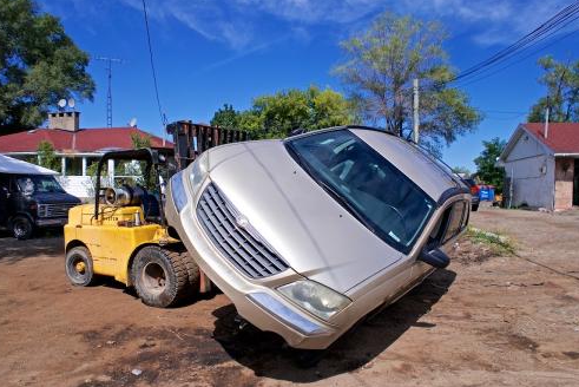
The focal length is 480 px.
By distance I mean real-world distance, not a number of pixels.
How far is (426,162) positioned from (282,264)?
9.74 feet

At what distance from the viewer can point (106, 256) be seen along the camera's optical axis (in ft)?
21.4

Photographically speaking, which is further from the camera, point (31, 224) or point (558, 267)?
point (31, 224)

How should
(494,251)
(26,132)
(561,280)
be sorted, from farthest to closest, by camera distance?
(26,132)
(494,251)
(561,280)

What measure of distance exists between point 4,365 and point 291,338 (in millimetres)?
2764

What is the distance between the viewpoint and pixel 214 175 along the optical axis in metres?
4.35

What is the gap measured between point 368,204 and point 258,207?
3.54 ft

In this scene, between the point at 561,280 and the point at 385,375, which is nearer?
the point at 385,375

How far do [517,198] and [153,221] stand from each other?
2480cm

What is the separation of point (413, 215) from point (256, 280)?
5.63ft

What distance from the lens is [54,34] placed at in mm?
36981

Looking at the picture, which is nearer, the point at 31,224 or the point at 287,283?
the point at 287,283

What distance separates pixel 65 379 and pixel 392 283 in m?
2.83

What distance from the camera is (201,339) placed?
4870 mm

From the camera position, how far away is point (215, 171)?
4.40 metres

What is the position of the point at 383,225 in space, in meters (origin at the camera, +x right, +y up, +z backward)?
(0.82, -0.29, -4.24)

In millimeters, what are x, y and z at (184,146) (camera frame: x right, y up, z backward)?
(-1478, 654, -6729)

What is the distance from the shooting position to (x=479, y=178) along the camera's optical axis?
37.4 m

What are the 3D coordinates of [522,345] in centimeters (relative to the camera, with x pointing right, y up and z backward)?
(227, -148, -474)

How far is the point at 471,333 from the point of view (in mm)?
5090

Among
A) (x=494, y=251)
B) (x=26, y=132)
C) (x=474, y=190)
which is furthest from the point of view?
(x=26, y=132)

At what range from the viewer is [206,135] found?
7.23m

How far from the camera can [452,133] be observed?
32.2m
